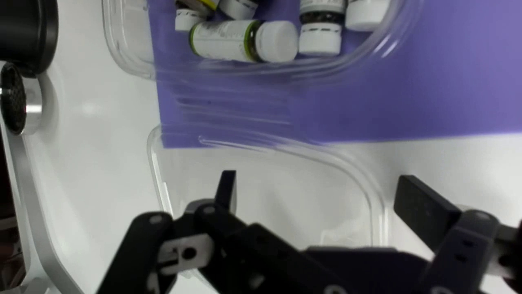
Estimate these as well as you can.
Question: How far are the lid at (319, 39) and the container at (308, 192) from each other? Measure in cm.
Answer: about 9.4 cm

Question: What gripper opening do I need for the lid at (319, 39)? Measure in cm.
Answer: about 2.1 cm

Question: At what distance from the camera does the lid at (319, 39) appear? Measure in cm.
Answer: about 15.3 cm

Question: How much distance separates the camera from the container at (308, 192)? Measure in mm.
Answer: about 195 mm

